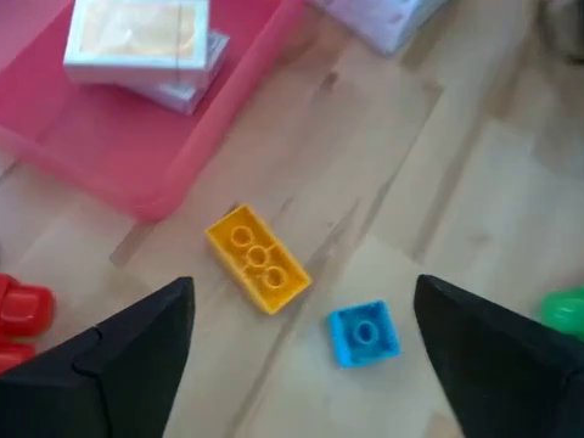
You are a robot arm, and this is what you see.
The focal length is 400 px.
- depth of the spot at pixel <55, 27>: 30 cm
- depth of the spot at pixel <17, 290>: 20 cm
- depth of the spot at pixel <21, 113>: 27 cm
